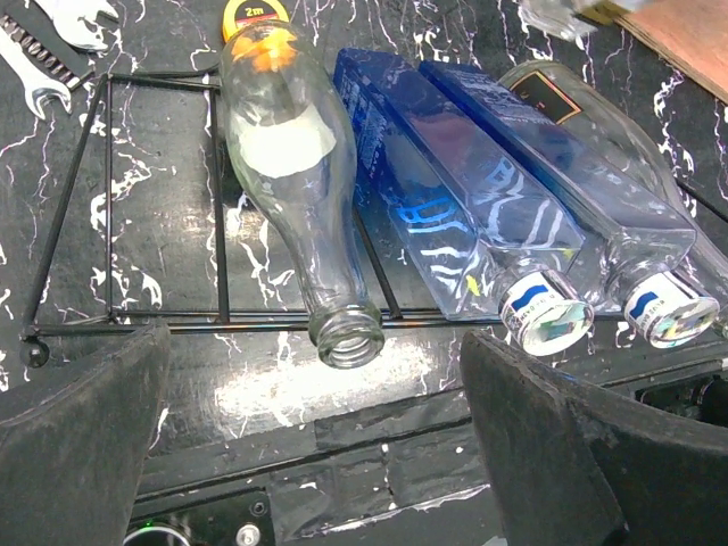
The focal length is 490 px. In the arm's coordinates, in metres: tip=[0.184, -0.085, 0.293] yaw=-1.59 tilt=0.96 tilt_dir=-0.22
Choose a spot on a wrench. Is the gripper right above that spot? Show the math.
Wrench: at (43, 88)
Going straight down, the gripper lands at: (225, 317)
Offset right in the image ≈ -0.145 m
Offset up in the image ≈ 0.180 m
Image right, in the arm's axes = (cos(yaw), sin(yaw)) = (cos(-1.59), sin(-1.59)) = (-0.019, -1.000)
Image up, in the arm's axes = (-sin(yaw), cos(yaw)) = (1.000, -0.019)
Move = offset right × image right + offset up × image up = -0.145 × (-0.019, -1.000) + 0.180 × (1.000, -0.019) = (0.183, 0.142) m
Target = tip + move = (0.184, -0.085) + (0.183, 0.142) = (0.367, 0.057) m
Length of the move = √(0.183² + 0.142²) = 0.232 m
Lined up (within 0.02 m)? 0.232 ≥ 0.02, so no
